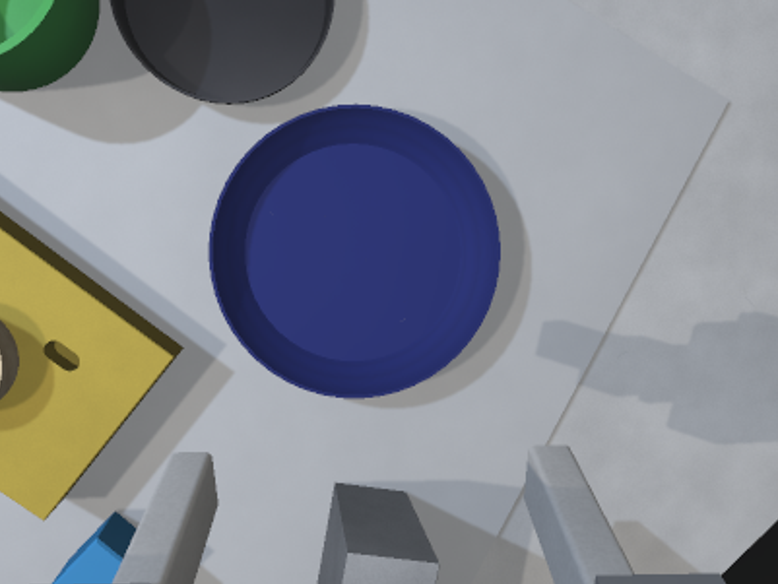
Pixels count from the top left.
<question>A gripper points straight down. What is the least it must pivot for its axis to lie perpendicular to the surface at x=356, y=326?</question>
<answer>0°</answer>
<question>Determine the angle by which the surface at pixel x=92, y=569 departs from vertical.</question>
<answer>90°</answer>
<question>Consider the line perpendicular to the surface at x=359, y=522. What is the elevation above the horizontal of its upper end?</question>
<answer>0°</answer>
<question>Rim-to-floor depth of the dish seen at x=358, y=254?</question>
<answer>0.015 m</answer>
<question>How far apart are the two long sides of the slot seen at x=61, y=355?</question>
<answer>0.008 m</answer>
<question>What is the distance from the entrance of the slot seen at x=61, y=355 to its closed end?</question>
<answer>0.012 m</answer>
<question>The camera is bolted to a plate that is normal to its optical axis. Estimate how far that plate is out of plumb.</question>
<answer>80°</answer>
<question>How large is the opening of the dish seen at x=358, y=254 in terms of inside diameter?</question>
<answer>0.120 m</answer>
